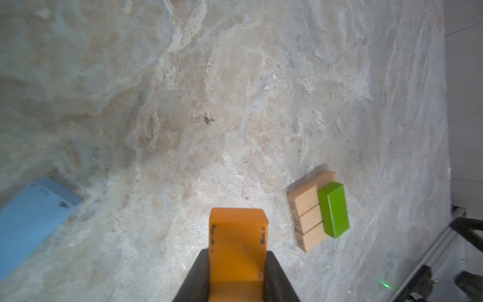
Tell me the width of the green brick at pixel 331,194 in the real world. (in millimeters) Answer: 33
From this vantage point, how far off is the green brick at pixel 331,194, in millimeters? Answer: 204
